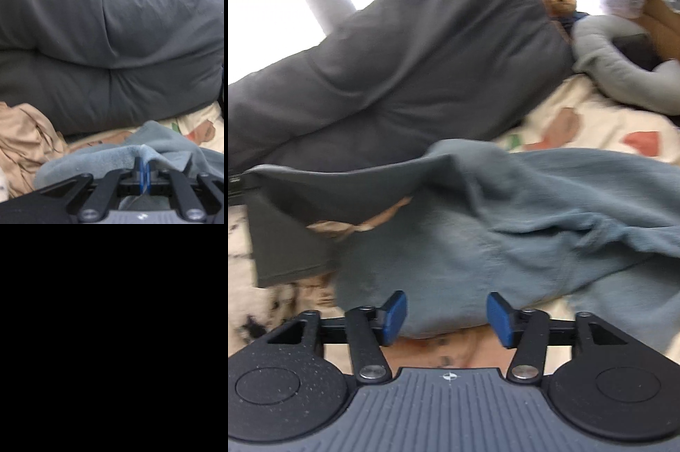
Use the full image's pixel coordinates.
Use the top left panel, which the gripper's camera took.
Q1. Which has the lower depth value, the tan garment at x=16, y=132 or the large dark grey cushion at x=96, y=45?
(A) the tan garment
(B) the large dark grey cushion
A1. A

Q2. Give me the depth of the spot at x=76, y=4.
(A) 19 centimeters
(B) 32 centimeters
A2. B

Q3. Find the depth of the spot at x=34, y=84.
(A) 34 centimeters
(B) 22 centimeters
(C) 79 centimeters
(D) 52 centimeters
A3. A

Q4. Is the spot at x=15, y=112 less than 23 centimeters out from the lens?
(A) No
(B) Yes
A4. A

Q5. Please report the distance between the lens and the spot at x=111, y=98.
(A) 42 centimeters
(B) 81 centimeters
(C) 21 centimeters
A5. A

Q6. How far is the spot at x=173, y=8 beyond the spot at x=204, y=178 as seen from the camera?
(A) 29 centimeters
(B) 15 centimeters
A6. A

Q7. The spot at x=16, y=34 — depth?
(A) 18 centimeters
(B) 29 centimeters
A7. B

